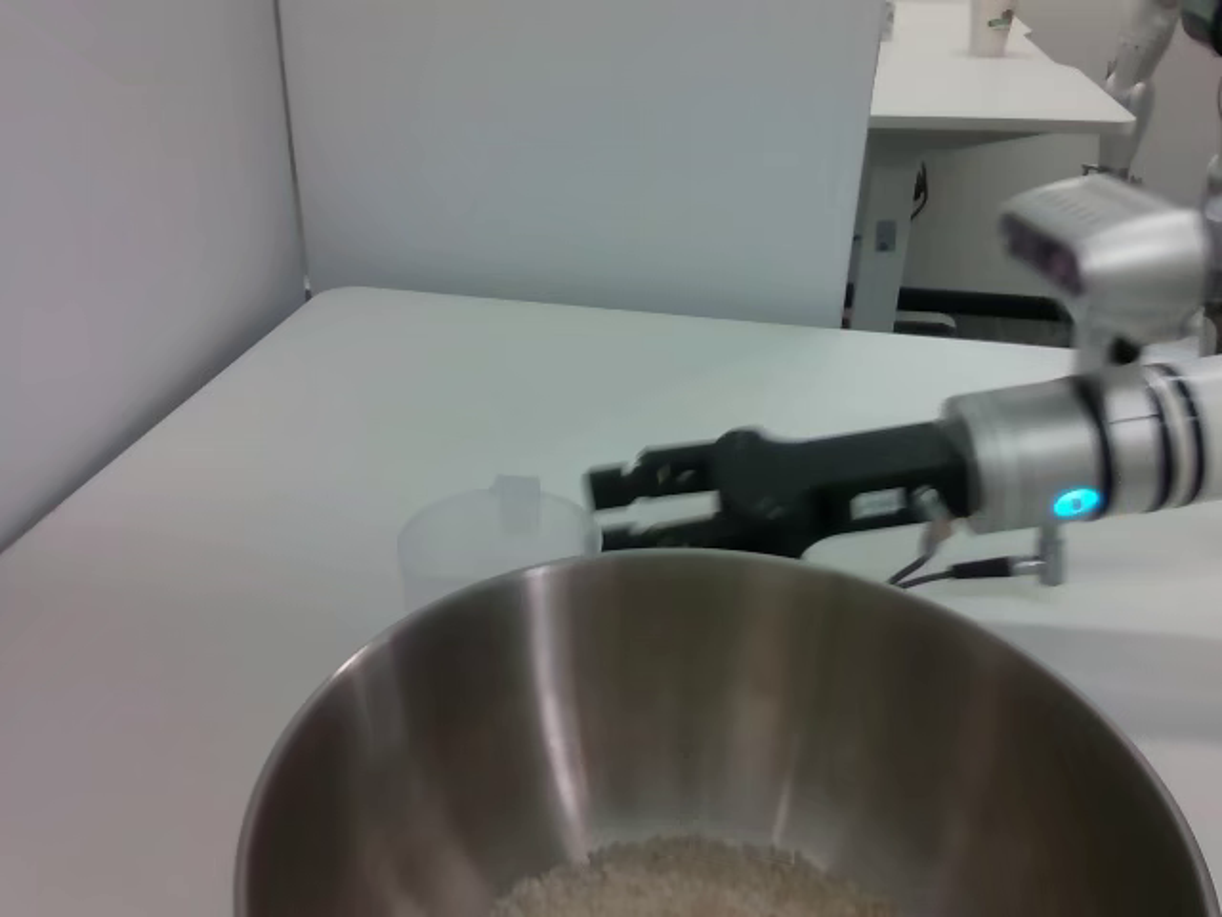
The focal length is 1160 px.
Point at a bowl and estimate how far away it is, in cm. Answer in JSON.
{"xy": [569, 707], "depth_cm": 37.5}
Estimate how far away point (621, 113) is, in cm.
75.8
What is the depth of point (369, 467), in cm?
60.3
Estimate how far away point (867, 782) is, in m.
0.36
